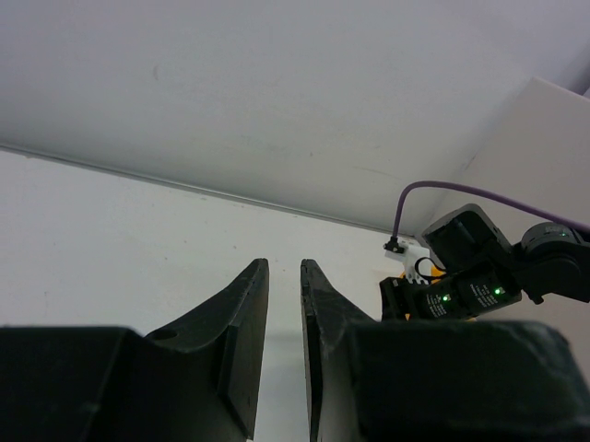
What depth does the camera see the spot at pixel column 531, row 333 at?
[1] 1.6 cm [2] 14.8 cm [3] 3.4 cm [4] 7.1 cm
[3] 3.4 cm
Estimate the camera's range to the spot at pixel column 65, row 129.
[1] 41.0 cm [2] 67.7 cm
[2] 67.7 cm
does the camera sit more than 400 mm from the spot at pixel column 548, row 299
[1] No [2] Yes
[2] Yes
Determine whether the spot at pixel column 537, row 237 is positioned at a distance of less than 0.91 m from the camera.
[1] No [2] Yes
[2] Yes
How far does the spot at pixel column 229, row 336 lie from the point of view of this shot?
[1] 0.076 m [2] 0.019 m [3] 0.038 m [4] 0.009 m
[1] 0.076 m
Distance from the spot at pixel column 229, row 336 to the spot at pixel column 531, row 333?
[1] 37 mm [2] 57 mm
[2] 57 mm
